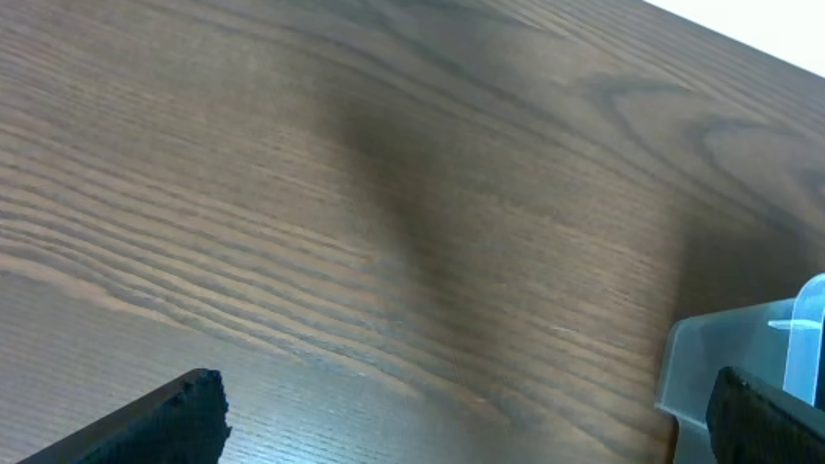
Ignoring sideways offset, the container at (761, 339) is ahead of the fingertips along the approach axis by 5.6 inches.
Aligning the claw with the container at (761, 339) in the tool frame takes 6.4 inches to the right and 4.1 inches down.
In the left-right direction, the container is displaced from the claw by 6.4 inches to the right.
